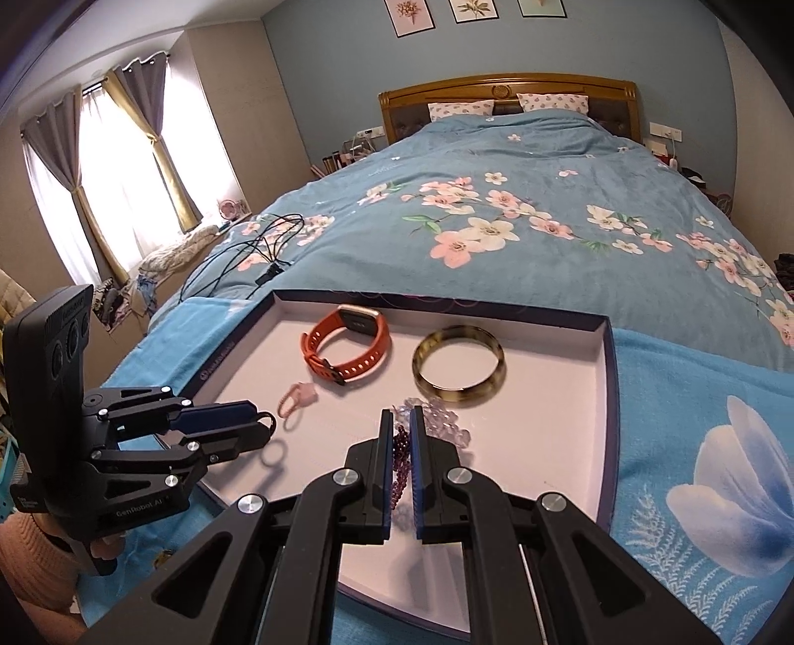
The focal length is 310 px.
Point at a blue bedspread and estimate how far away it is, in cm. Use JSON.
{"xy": [541, 209], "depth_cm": 55.7}
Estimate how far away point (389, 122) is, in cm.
183.0
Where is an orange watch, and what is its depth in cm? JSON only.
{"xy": [367, 321], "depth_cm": 22.8}
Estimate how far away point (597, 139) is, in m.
1.01
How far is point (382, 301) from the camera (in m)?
0.24
